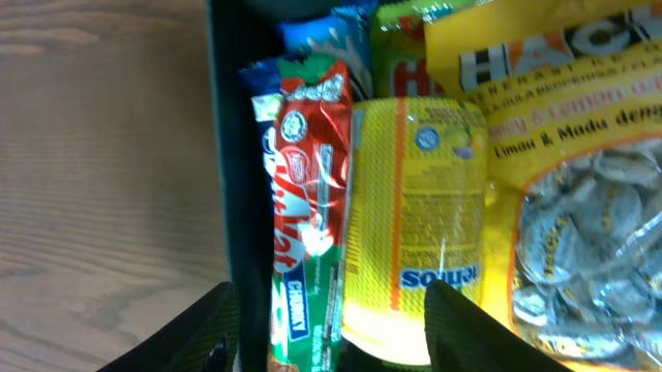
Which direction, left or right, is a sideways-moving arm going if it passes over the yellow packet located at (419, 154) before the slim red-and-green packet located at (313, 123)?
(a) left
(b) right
a
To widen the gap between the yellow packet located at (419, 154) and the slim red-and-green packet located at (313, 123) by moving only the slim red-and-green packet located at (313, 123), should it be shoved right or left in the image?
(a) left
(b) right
a
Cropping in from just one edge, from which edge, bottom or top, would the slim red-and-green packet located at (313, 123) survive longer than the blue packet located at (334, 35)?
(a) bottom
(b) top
b
